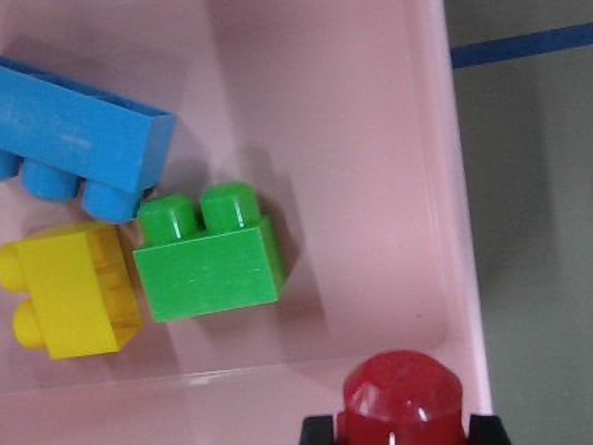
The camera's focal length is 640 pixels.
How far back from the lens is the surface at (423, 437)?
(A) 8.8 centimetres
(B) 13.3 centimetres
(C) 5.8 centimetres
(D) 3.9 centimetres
(B) 13.3 centimetres
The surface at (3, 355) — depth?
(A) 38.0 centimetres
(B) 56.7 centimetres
(A) 38.0 centimetres
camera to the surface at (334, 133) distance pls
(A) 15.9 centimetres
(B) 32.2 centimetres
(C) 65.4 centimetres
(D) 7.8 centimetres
(B) 32.2 centimetres
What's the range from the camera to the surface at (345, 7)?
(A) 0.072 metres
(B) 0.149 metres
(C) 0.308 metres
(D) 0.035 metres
(C) 0.308 metres
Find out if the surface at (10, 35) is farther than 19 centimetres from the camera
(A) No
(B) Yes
(B) Yes
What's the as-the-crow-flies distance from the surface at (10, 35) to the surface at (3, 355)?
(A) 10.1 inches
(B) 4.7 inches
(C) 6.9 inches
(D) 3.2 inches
(C) 6.9 inches
